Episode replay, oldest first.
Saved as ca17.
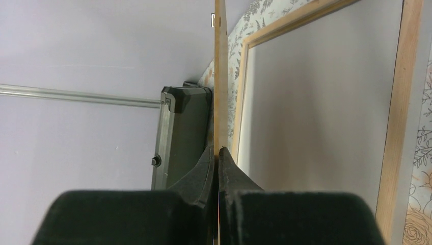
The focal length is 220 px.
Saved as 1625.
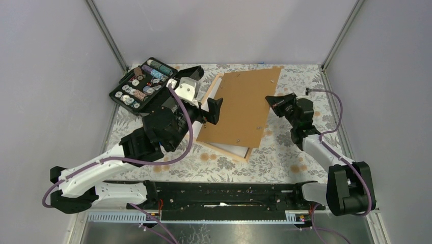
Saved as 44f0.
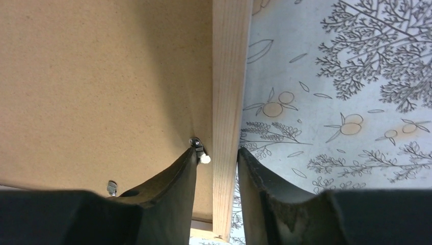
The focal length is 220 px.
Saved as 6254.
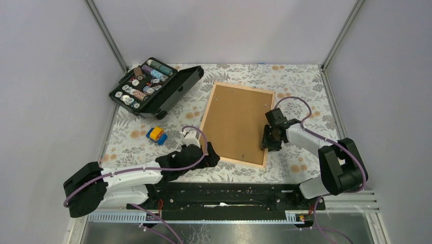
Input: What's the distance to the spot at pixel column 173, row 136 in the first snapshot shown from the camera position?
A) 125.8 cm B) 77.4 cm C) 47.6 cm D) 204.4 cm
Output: C
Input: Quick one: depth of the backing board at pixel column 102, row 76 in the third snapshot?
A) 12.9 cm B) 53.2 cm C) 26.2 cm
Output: A
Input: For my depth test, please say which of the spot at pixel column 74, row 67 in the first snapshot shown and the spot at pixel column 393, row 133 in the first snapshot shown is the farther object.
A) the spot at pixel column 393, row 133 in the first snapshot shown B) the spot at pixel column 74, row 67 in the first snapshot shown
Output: B
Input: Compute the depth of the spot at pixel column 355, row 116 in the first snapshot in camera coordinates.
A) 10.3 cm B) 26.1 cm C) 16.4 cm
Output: B
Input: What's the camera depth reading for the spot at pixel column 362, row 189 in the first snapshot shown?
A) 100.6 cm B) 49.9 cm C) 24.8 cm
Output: C
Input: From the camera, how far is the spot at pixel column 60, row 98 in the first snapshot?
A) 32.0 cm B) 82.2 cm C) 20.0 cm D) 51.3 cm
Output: B
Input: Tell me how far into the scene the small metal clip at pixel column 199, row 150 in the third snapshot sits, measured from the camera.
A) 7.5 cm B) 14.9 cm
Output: B
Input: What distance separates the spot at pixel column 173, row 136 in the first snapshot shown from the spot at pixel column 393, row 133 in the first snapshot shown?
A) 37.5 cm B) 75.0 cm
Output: A
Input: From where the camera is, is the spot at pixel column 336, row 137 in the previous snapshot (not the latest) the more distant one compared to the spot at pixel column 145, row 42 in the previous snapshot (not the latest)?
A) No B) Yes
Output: B
